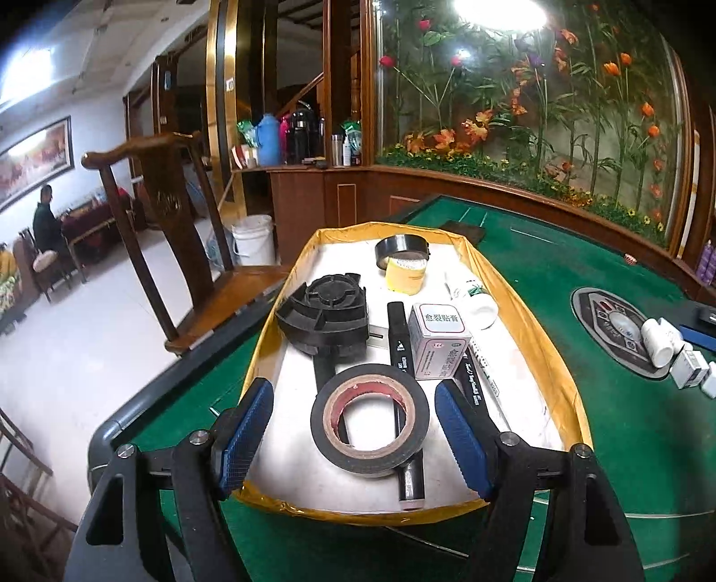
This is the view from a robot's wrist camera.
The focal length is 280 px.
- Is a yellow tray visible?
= Yes
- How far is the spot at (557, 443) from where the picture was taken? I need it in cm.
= 11.9
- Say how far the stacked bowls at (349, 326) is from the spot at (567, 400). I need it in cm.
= Can't see any stacked bowls
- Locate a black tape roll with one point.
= (369, 424)
